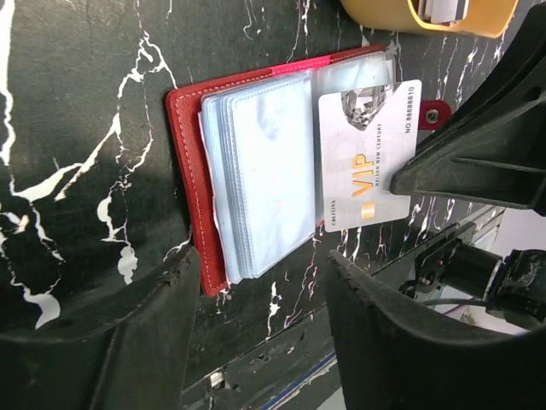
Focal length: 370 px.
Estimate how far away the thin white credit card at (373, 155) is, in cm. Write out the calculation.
Physical size ≈ 5.2 cm
Endpoints: (322, 158), (414, 153)
Apparent size = √((414 - 322)² + (158 - 153)²) = 92 px
Distance = focal length · physical size / apparent size = 370 · 5.2 / 92 = 20.9 cm
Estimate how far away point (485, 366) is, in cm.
4.6
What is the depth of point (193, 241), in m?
0.177
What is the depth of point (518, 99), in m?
0.184
